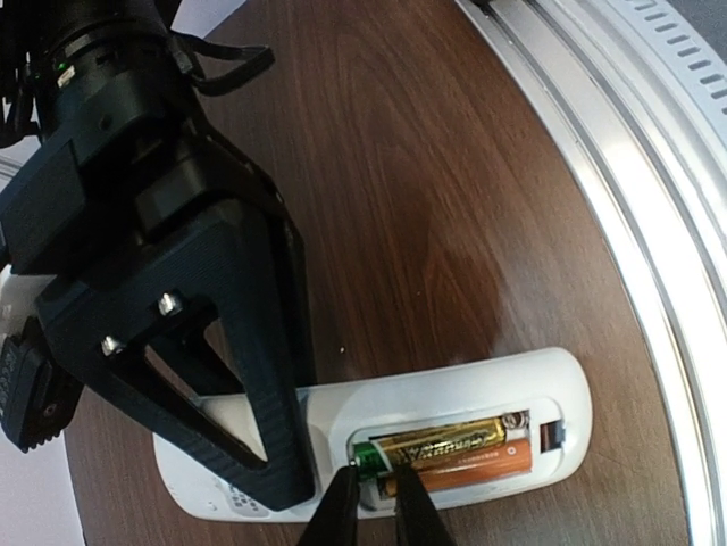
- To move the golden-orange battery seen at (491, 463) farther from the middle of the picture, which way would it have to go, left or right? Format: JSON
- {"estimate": "right"}
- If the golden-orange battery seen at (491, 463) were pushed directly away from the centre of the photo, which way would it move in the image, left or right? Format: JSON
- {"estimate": "right"}
